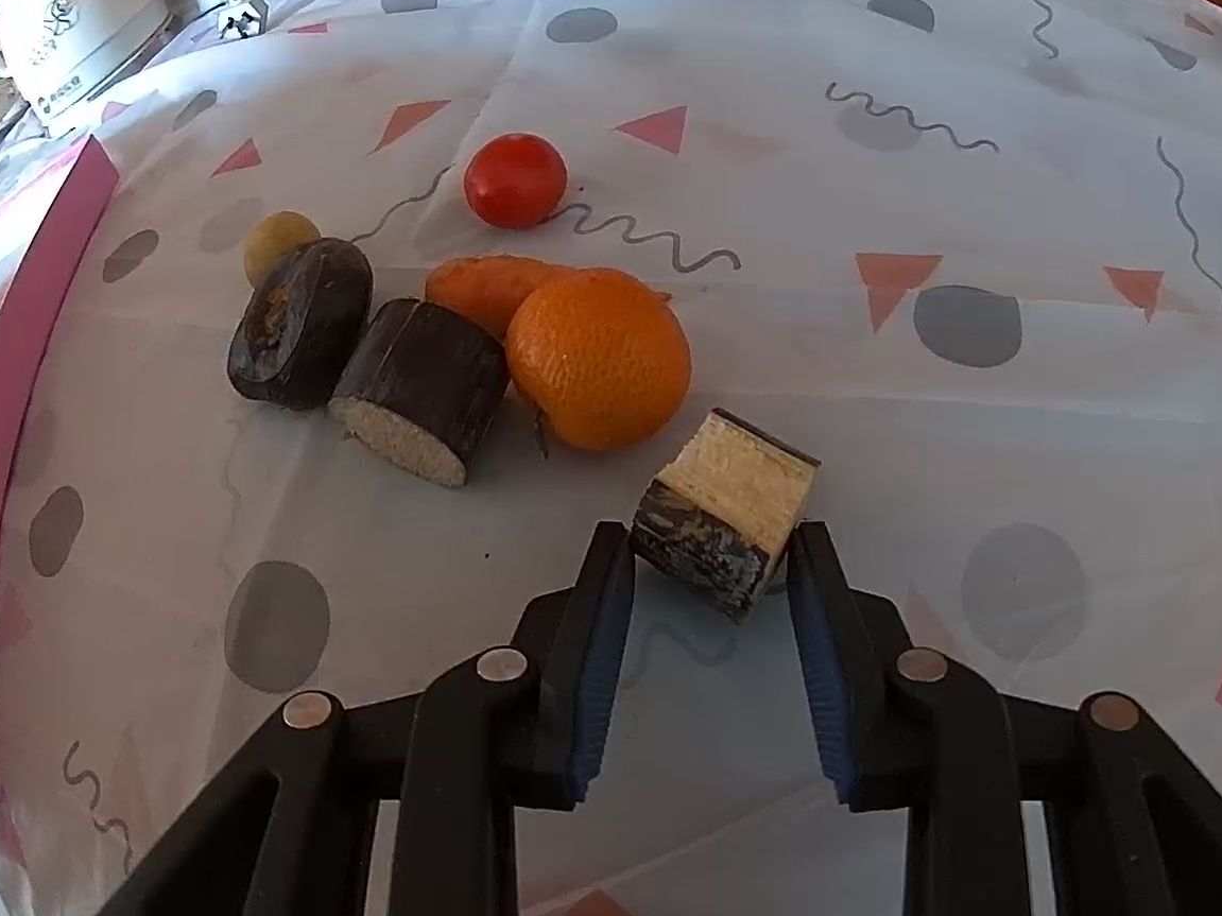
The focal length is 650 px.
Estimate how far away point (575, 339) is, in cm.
12.3
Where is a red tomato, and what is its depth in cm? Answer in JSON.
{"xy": [513, 179], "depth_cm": 17.5}
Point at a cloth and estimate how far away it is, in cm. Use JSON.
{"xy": [1156, 395], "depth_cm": 14.8}
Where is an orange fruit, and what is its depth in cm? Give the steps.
Position in the image: (596, 347)
Opposite edges: (545, 284), (657, 429)
Size in the image = √((657 − 545)² + (429 − 284)²) = 183 px
Real size ≈ 3.7 cm
Distance from the camera = focal length × real size / size in the image = 650 × 3.7 / 183 = 13.1 cm
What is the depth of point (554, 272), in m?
0.160
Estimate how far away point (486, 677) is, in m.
0.072
